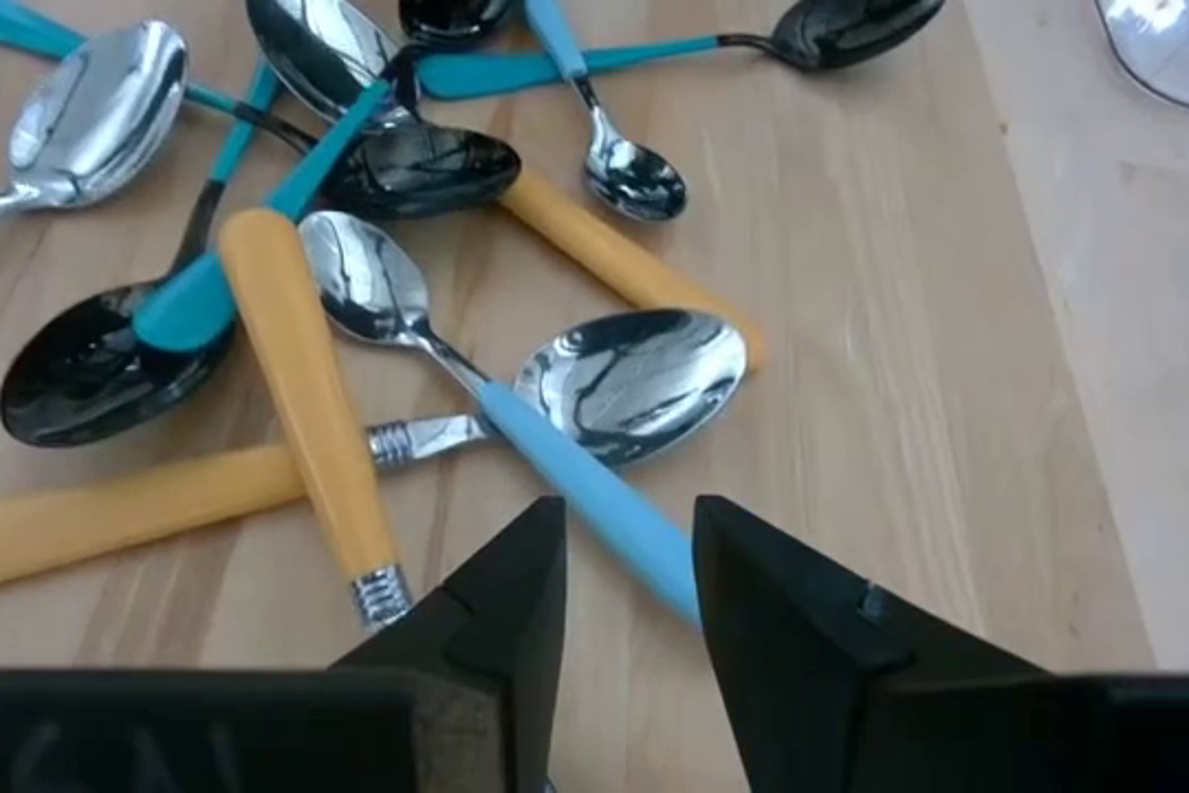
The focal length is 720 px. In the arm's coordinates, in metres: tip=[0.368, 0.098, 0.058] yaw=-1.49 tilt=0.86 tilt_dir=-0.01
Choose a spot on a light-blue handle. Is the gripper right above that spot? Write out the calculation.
Light-blue handle: pixel (639, 536)
Spot straight below the gripper: (572, 613)
Error right in the image ~ 0.014 m
Error up in the image ~ 0.015 m
Image right, in the arm's axes = (cos(yaw), sin(yaw)) = (cos(-1.49), sin(-1.49)) = (0.081, -0.997)
Image up, in the arm's axes = (-sin(yaw), cos(yaw)) = (0.997, 0.081)
Move = error right * image right + error up * image up = 0.014 * (0.081, -0.997) + 0.015 * (0.997, 0.081) = (0.016, -0.013) m
New position = tip + move = (0.368, 0.098) + (0.016, -0.013) = (0.384, 0.085) m
Distance to move = sqrt(0.016**2 + (-0.013)**2) = 0.021 m
Lined up (within 0.02 m)? 0.021 >= 0.02, so no
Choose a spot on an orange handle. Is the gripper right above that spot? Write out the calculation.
Orange handle: pixel (258, 243)
Spot straight below the gripper: (572, 613)
Error right in the image ~ -0.079 m
Error up in the image ~ 0.079 m
Image right, in the arm's axes = (cos(yaw), sin(yaw)) = (cos(-1.49), sin(-1.49)) = (0.081, -0.997)
Image up, in the arm's axes = (-sin(yaw), cos(yaw)) = (0.997, 0.081)
Move = error right * image right + error up * image up = -0.079 * (0.081, -0.997) + 0.079 * (0.997, 0.081) = (0.072, 0.085) m
New position = tip + move = (0.368, 0.098) + (0.072, 0.085) = (0.440, 0.183) m
Distance to move = sqrt(0.072**2 + 0.085**2) = 0.111 m
Lined up (within 0.02 m)? 0.111 >= 0.02, so no
